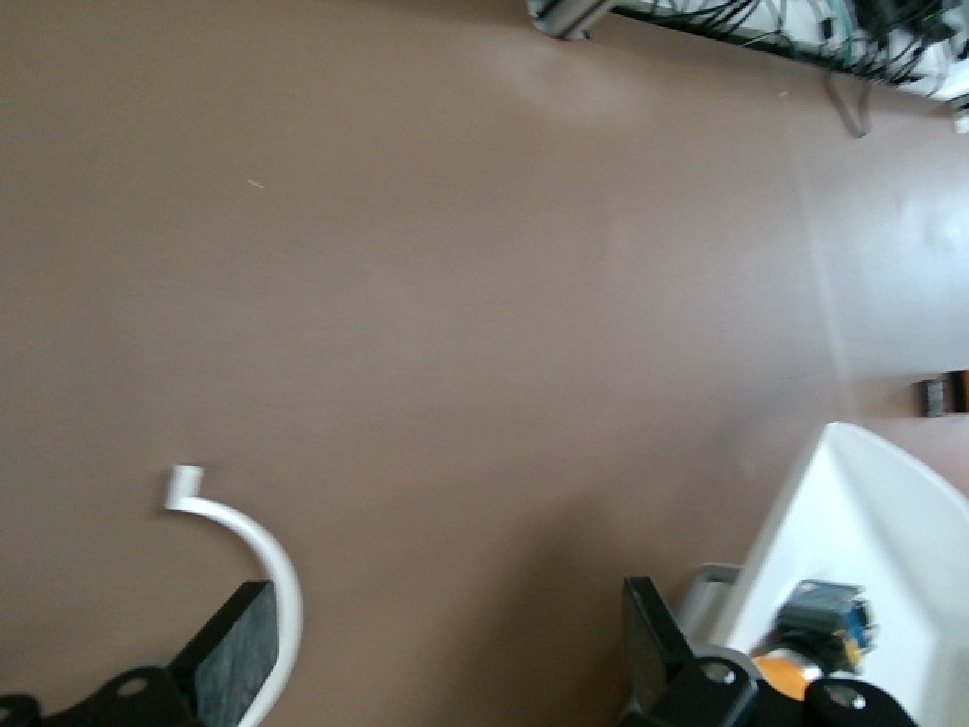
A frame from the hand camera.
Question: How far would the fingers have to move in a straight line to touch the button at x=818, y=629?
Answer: About 352 mm

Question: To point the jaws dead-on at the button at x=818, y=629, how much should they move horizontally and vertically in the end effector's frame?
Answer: Right: 235 mm / down: 135 mm

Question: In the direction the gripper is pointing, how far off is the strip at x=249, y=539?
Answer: About 193 mm

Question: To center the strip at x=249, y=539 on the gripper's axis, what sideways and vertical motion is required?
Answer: Left: 139 mm / down: 60 mm

